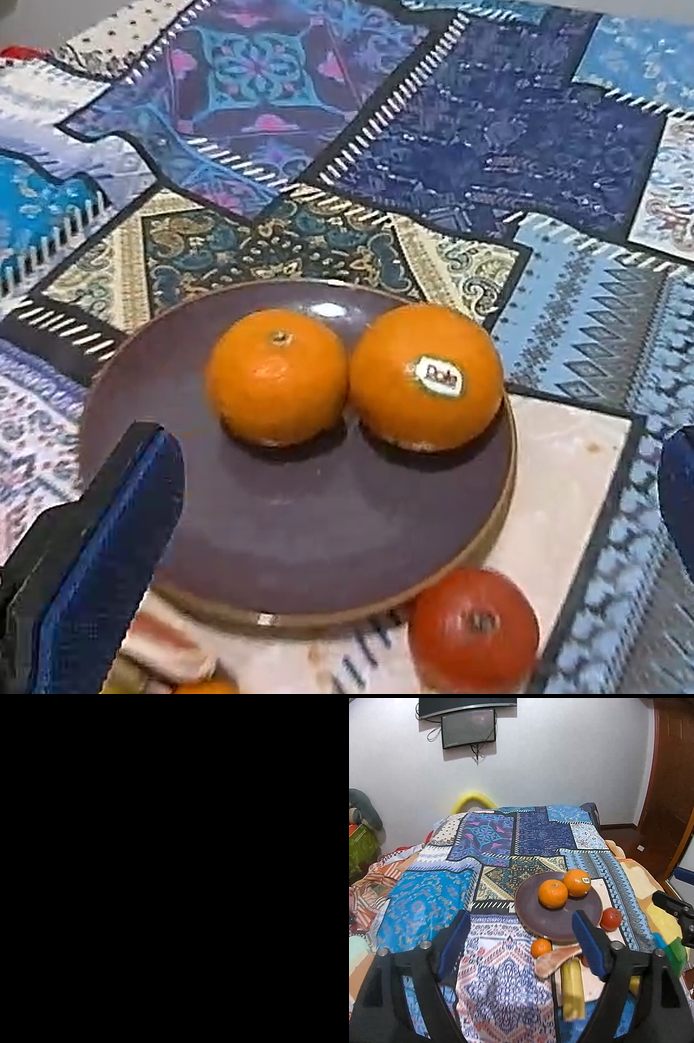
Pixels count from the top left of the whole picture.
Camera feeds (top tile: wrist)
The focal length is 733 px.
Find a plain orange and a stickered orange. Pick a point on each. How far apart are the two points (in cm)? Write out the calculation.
Plain orange: at (274, 376), depth ≈ 30.1 cm
Stickered orange: at (425, 376), depth ≈ 29.2 cm
Difference across the image ≈ 6.3 cm
Depth difference = 30.1 - 29.2 = 0.9 cm
Total distance = √(difference across the image² + depth difference²) = √(6.3² + 0.9²) = 6.4 cm
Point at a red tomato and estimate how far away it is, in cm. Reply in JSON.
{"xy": [472, 631], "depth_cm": 22.8}
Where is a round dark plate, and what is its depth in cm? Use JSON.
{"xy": [309, 555], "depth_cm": 27.7}
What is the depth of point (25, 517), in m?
0.278
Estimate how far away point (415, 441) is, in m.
0.300
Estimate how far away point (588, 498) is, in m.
0.305
